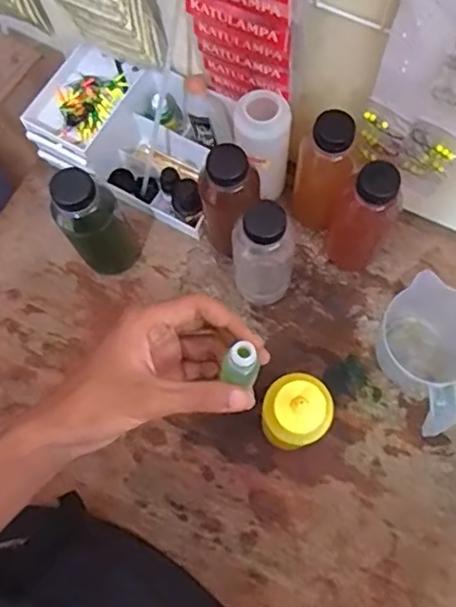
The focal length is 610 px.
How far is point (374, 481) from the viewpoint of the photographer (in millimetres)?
675

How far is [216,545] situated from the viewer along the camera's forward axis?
660 millimetres

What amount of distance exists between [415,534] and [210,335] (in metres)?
0.380

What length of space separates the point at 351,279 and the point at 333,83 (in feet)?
0.811

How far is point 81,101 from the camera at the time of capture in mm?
716

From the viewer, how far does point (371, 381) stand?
69.4 cm

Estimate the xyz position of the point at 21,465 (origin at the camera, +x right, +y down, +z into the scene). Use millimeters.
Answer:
(-126, 98, 390)

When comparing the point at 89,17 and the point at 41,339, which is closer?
the point at 89,17

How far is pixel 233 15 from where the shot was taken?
0.506m

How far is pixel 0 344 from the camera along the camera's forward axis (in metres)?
0.729

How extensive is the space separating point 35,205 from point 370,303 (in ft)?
1.411

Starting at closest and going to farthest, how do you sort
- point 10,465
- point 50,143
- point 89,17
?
point 10,465 → point 89,17 → point 50,143

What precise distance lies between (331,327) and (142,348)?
37.2cm

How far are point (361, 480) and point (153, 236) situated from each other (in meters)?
0.378

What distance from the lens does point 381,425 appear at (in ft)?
2.243

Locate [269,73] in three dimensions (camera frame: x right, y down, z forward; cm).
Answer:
(4.2, -22.9, 58.0)

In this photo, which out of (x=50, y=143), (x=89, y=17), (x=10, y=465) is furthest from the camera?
(x=50, y=143)

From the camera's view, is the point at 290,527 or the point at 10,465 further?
the point at 290,527

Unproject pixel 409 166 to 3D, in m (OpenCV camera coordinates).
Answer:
(0.187, -0.142, 0.603)

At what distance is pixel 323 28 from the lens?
20.50 inches

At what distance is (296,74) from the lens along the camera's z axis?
58.1 cm

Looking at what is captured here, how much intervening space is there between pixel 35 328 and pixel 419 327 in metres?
0.450

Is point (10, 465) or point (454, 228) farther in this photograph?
point (454, 228)
